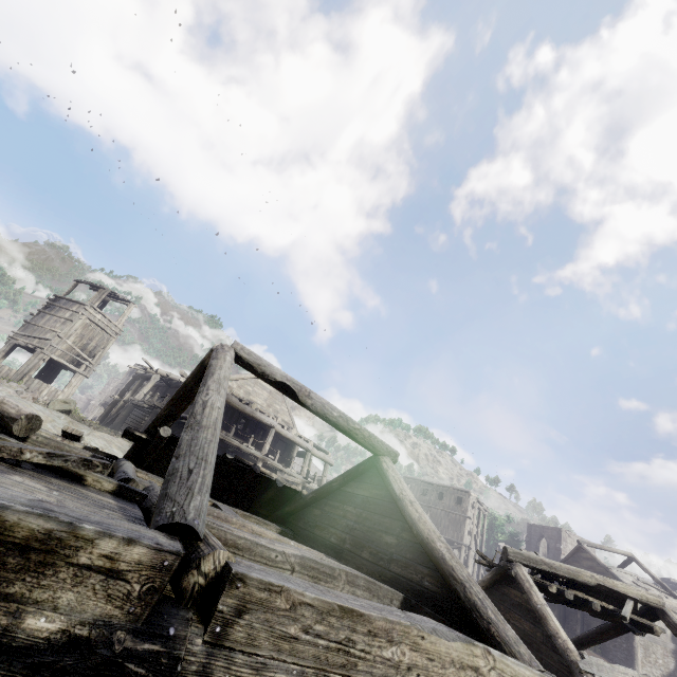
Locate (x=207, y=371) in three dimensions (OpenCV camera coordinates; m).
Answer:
(-2.25, 0.57, 5.84)

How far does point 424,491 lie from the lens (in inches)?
1807

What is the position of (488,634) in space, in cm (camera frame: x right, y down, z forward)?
(196, 386, 442)

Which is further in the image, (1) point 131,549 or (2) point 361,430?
(2) point 361,430

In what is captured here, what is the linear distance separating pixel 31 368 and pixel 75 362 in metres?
2.57

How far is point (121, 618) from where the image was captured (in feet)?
6.46

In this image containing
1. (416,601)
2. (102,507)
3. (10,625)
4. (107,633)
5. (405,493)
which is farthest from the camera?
(405,493)

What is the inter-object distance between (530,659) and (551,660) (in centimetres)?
727

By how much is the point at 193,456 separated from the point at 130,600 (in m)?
1.48

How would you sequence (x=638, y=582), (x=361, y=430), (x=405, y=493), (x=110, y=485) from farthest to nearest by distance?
(x=638, y=582) → (x=361, y=430) → (x=405, y=493) → (x=110, y=485)

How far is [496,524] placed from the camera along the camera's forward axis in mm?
48438

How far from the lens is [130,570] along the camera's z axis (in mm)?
2049

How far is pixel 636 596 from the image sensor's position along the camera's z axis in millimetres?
10859

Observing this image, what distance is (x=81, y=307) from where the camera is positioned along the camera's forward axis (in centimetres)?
2323

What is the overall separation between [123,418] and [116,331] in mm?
6822

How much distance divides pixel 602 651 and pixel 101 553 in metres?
41.1

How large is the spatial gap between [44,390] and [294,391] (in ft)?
74.0

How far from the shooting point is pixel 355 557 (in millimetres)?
7215

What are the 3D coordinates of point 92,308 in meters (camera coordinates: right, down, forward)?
(-17.20, -2.11, 23.67)

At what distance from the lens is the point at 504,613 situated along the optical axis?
35.8ft

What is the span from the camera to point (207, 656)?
6.95ft

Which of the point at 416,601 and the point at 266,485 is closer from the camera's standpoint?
the point at 416,601
